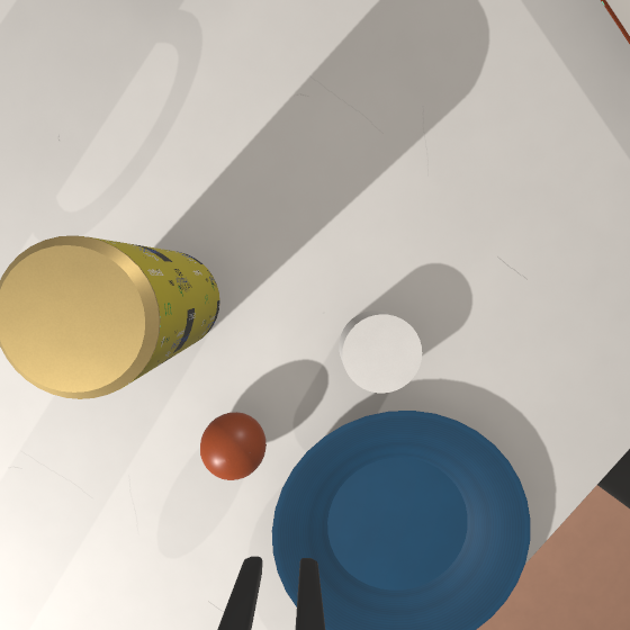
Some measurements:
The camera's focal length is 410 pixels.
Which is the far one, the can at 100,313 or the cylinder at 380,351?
The cylinder.
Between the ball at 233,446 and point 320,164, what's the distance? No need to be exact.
About 19 cm.
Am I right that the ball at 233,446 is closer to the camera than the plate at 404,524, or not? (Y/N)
Y.
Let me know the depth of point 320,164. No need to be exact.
About 27 cm.
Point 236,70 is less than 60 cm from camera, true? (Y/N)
Y.
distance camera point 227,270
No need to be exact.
About 28 cm.
